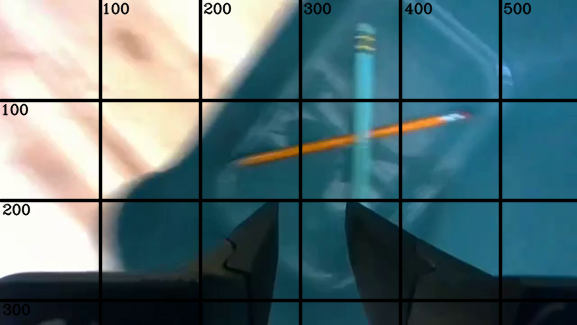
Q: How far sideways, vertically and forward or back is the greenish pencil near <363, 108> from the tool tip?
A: right: 4.9 cm; up: 1.7 cm; forward: 14.4 cm
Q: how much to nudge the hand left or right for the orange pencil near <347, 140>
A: right: 3.6 cm
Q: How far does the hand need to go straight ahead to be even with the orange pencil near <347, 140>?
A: 13.8 cm
